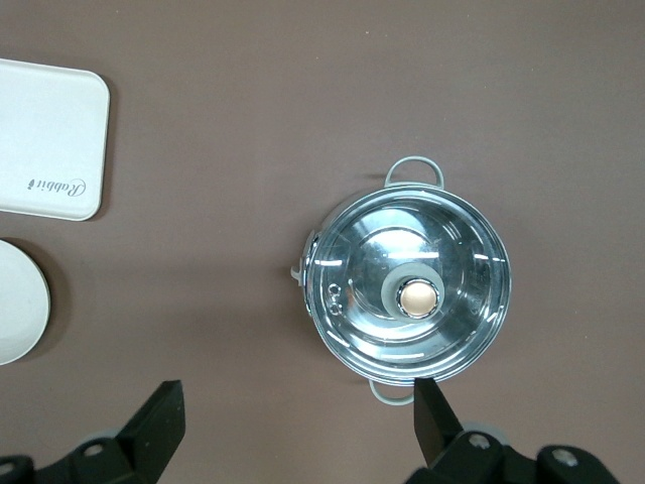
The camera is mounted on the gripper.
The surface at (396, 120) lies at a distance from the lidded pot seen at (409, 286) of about 0.282 m.
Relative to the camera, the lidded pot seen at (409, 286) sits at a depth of 0.402 m.
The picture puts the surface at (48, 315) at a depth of 0.591 m.
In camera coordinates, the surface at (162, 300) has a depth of 0.602 m.
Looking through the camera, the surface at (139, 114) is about 0.576 m away.
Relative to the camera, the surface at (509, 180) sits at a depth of 0.576 m.
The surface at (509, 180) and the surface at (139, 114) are 0.558 m apart.
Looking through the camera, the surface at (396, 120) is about 0.571 m away.
